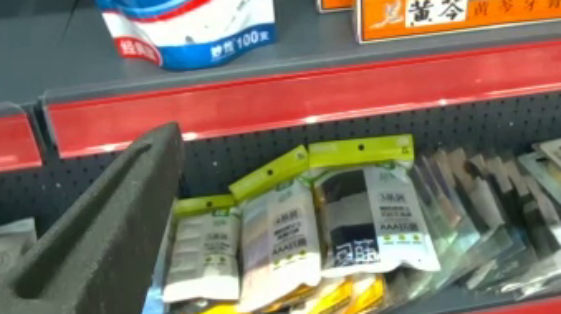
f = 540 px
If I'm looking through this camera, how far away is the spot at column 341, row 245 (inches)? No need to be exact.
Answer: About 27 in
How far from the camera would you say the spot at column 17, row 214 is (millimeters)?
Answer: About 892 mm
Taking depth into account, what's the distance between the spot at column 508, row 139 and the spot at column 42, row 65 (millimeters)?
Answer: About 698 mm
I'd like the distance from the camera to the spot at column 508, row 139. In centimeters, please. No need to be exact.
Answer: About 88 cm
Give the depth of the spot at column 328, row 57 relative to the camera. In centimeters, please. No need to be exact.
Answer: About 41 cm
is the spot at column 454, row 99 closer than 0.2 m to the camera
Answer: Nope
